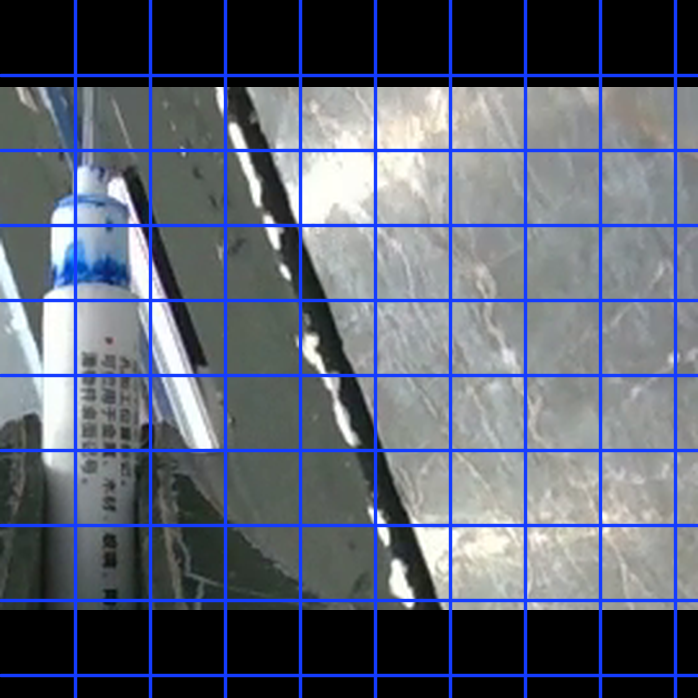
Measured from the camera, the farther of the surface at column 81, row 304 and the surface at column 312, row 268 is the surface at column 312, row 268.
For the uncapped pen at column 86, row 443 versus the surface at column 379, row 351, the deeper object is the surface at column 379, row 351.
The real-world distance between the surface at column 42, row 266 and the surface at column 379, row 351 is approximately 4.9 in.
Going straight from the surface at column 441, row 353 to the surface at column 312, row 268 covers 1.4 in.
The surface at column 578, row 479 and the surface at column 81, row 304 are 3.8 in apart.
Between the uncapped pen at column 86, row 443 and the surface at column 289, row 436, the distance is 5.0 in.
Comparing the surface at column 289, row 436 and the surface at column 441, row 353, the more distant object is the surface at column 289, row 436.
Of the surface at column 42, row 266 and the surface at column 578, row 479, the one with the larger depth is the surface at column 42, row 266.
